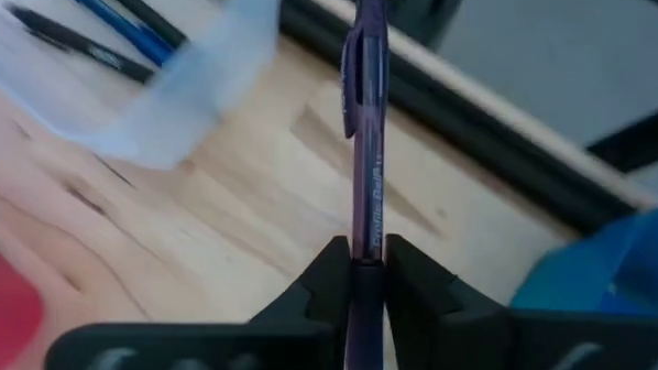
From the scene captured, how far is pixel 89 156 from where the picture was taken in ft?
0.634

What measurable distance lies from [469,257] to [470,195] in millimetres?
33

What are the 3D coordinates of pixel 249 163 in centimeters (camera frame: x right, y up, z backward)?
(-4.3, 1.2, -19.4)

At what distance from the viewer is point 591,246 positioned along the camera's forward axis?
166mm

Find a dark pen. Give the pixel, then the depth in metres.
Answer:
(364,124), 0.103 metres

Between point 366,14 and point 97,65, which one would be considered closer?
point 366,14

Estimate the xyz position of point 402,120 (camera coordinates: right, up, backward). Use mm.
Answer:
(41, 36, -203)

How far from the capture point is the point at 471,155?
19.7 cm

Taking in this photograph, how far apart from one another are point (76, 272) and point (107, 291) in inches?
0.76

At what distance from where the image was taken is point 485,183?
194 millimetres

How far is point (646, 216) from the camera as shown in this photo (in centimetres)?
16.0

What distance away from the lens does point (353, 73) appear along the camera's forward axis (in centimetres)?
10.3

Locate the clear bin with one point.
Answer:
[134, 93]

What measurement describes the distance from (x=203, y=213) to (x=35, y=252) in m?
0.087

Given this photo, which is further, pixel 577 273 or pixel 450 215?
pixel 450 215

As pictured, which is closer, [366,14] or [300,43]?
[366,14]

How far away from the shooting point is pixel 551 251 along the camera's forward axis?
186mm

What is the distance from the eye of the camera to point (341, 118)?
20.2 centimetres

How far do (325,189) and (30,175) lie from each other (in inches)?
6.31
